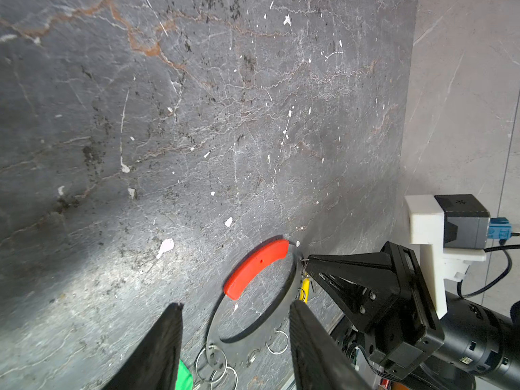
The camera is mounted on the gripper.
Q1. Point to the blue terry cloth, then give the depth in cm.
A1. There isn't a blue terry cloth in this view.

